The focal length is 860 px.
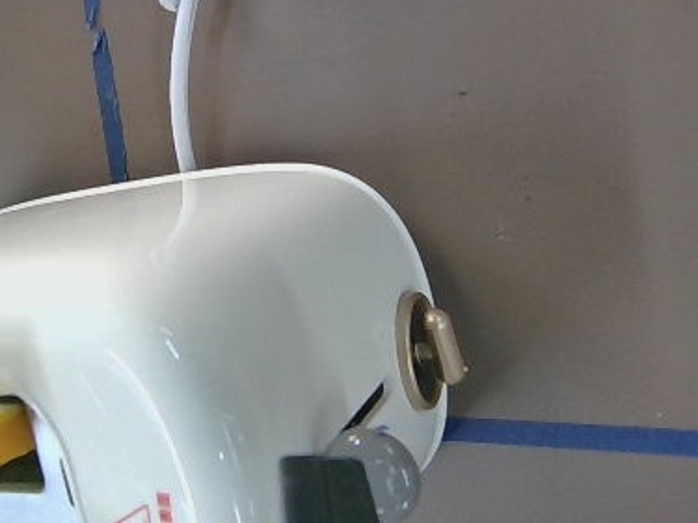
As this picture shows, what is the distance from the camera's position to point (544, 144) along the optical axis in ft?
1.009

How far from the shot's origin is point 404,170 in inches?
12.86

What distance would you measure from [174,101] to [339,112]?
0.221 feet

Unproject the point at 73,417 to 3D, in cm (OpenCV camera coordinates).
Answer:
(-6.5, 3.7, 20.0)

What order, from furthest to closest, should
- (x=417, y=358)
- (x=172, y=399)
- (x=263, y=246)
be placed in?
(x=417, y=358) > (x=263, y=246) > (x=172, y=399)

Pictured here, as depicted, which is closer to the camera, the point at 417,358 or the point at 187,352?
the point at 187,352

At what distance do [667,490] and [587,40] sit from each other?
16.2 centimetres

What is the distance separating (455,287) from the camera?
332mm

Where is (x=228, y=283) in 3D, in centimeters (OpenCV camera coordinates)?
(-3.1, 0.6, 22.1)

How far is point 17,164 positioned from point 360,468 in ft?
0.951

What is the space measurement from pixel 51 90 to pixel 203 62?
7.9cm

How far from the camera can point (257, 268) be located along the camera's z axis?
9.18 inches

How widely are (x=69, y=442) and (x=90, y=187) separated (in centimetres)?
19.6

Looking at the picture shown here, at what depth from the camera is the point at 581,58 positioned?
29.6 cm

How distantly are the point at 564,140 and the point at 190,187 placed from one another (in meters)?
0.134

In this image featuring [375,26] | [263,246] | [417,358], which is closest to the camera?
[263,246]

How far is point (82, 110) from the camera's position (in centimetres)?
36.7

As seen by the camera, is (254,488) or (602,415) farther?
(602,415)

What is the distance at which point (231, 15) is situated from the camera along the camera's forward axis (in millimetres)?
332

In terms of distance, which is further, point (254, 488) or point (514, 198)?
point (514, 198)

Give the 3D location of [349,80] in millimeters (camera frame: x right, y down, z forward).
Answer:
(0, -69, 324)

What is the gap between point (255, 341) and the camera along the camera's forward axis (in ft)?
0.709

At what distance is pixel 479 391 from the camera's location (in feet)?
1.116
